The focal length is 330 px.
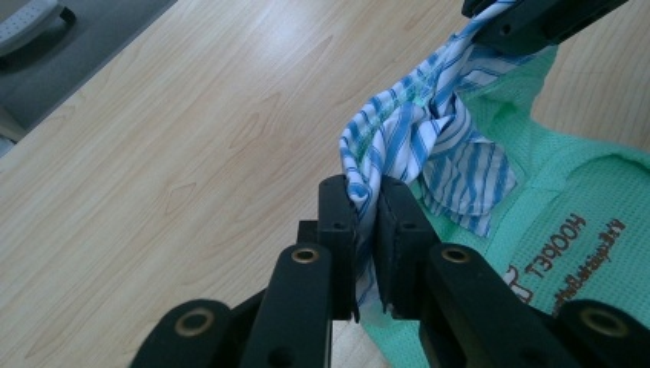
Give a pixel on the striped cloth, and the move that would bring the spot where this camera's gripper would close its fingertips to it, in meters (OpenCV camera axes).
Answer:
[397,138], offset (0.011, -0.020, -0.020)

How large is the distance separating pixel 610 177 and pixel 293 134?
0.208 metres

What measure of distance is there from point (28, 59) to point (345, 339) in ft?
5.419

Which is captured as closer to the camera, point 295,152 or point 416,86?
point 416,86

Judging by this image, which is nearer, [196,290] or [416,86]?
[416,86]

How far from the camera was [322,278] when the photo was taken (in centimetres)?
6.2

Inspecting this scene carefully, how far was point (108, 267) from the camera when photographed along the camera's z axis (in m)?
0.240

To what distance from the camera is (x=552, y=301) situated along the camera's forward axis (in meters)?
0.180

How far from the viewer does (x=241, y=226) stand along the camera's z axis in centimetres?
23.3

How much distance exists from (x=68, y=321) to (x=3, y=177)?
0.548ft

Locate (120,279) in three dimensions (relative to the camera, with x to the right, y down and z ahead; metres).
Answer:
(-0.145, 0.068, 0.234)

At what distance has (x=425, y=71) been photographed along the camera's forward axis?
107mm

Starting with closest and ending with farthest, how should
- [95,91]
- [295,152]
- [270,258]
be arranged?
1. [270,258]
2. [295,152]
3. [95,91]

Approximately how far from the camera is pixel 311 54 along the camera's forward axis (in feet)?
0.942

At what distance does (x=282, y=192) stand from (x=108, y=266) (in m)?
0.138

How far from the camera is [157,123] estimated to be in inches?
11.35

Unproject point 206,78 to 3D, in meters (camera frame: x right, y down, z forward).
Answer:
(-0.107, -0.095, 0.299)

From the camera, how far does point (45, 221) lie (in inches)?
10.55
